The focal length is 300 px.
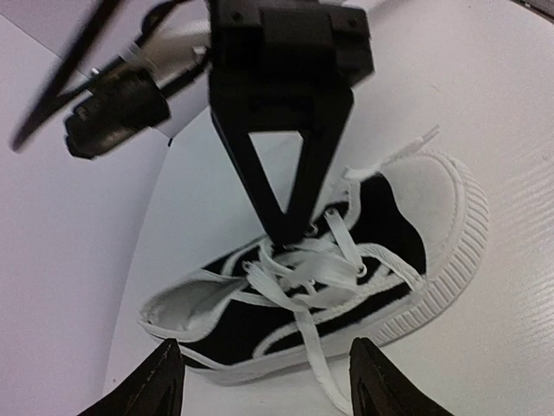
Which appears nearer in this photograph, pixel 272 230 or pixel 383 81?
pixel 272 230

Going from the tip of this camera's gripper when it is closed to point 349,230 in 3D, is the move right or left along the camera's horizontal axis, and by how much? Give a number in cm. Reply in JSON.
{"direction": "right", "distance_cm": 4.6}

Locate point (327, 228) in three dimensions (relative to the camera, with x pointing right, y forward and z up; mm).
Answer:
(34, 167, -14)

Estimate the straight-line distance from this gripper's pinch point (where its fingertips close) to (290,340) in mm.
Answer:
64

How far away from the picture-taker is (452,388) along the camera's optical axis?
11.2 cm

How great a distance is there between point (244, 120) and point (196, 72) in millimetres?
45

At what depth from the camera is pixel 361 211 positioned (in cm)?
16.5

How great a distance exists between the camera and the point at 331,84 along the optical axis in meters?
0.125

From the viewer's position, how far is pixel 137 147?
0.705 m

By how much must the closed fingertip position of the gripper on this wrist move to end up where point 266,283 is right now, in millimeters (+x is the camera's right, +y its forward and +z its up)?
(-1, 55, 12)

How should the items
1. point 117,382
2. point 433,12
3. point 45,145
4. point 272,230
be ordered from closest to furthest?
1. point 272,230
2. point 433,12
3. point 117,382
4. point 45,145

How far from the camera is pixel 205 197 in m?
0.426

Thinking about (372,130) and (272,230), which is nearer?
(272,230)

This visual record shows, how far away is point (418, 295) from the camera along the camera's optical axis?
0.127 metres

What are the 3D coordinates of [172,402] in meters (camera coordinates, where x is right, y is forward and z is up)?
(-0.032, 0.078, -0.065)

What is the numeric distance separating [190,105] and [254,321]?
0.679 meters

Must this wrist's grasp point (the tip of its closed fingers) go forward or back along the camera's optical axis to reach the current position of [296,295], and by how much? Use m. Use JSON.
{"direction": "forward", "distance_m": 0.050}

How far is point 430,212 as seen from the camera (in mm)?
137

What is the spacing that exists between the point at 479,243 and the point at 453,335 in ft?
0.171

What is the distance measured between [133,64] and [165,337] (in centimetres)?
16.5

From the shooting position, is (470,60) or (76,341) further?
(76,341)

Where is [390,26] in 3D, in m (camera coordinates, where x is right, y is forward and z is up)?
(0.163, 0.323, 0.236)

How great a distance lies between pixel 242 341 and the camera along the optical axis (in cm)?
16.0

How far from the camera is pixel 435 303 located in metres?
0.130

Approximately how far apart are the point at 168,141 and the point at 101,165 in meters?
0.247

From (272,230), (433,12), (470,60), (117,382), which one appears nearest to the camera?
(272,230)

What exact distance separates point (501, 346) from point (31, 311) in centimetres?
57.5
